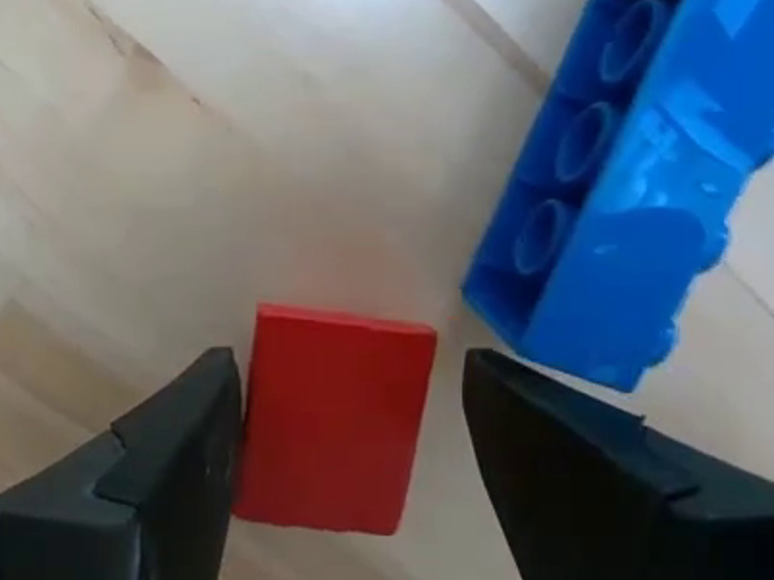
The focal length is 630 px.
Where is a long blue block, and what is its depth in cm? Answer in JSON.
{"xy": [659, 149], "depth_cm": 8.4}
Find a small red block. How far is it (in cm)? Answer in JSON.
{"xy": [334, 415], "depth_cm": 10.9}
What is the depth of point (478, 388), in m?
0.099
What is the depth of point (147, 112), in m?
0.112
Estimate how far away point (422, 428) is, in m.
0.130
